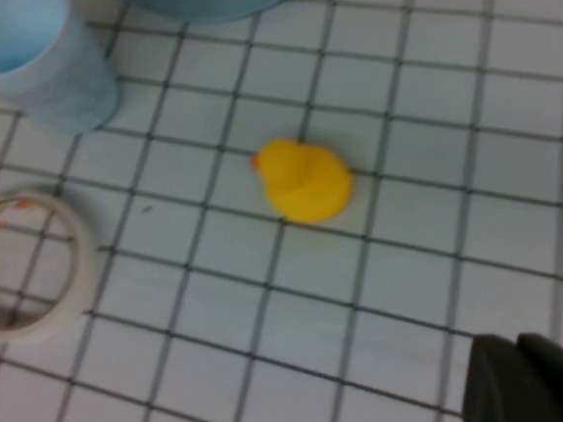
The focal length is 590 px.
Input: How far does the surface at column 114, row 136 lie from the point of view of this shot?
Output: 14.7 in
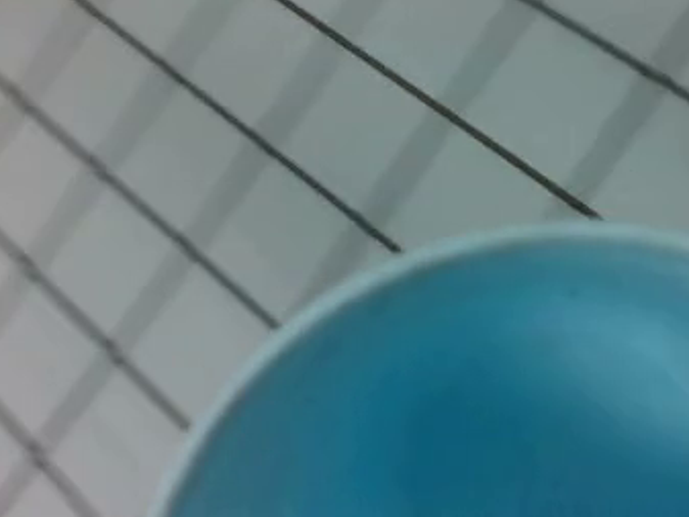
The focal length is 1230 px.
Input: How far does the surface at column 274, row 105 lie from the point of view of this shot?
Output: 14.2 in
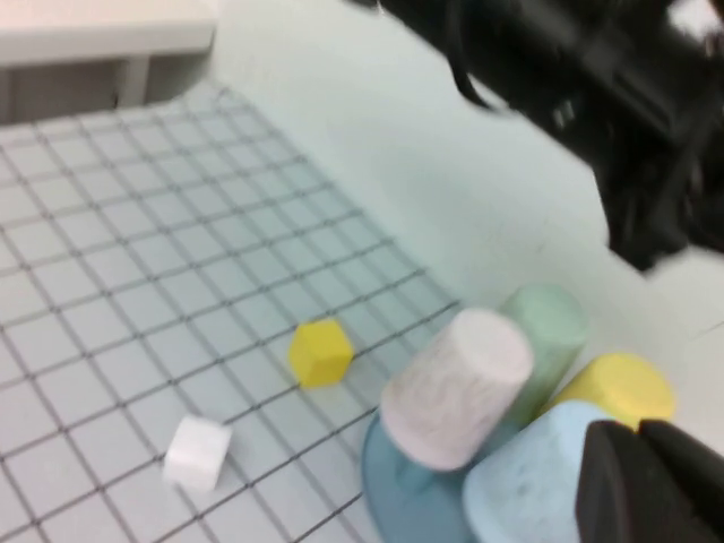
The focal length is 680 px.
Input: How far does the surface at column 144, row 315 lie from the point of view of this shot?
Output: 19.9 in
